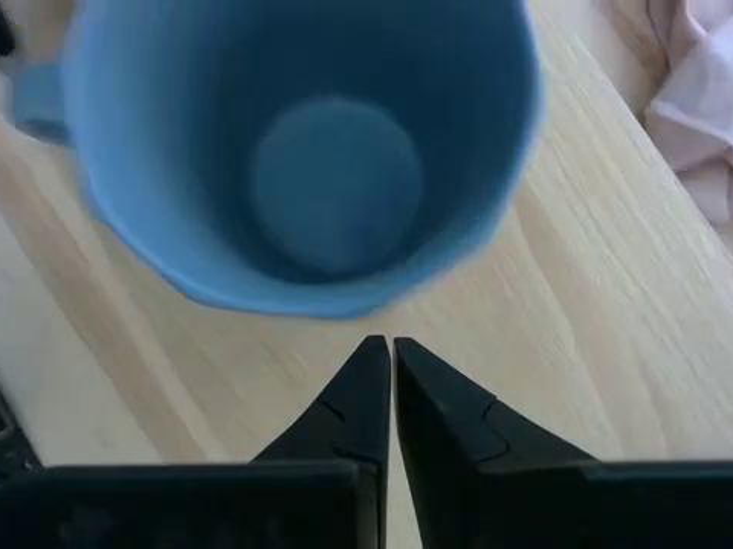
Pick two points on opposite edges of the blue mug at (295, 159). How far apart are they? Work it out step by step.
Actual size ≈ 8.2 cm
Endpoints: (80, 159), (524, 159)
Size in the image = 524 - 80 = 444 px
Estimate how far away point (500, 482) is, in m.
0.056
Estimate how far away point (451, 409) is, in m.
0.073
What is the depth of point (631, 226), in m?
0.183
